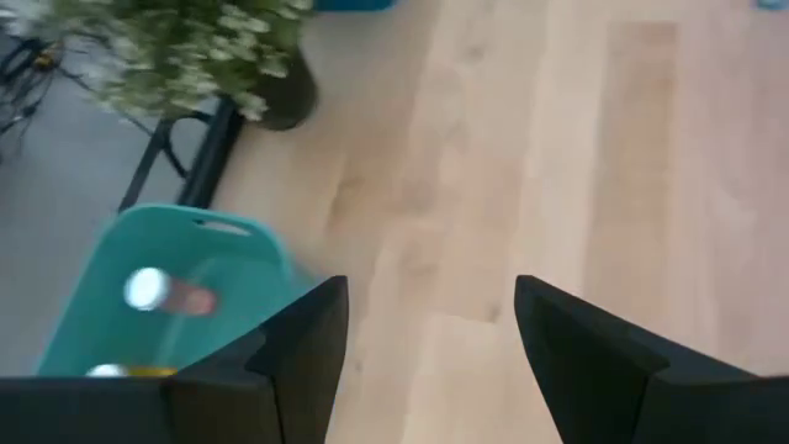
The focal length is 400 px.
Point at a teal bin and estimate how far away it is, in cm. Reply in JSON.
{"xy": [217, 250], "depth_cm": 31.0}
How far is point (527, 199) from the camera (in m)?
0.28
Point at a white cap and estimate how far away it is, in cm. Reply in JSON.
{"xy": [146, 290], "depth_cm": 25.4}
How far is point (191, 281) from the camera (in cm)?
31.7
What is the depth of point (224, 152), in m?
0.35
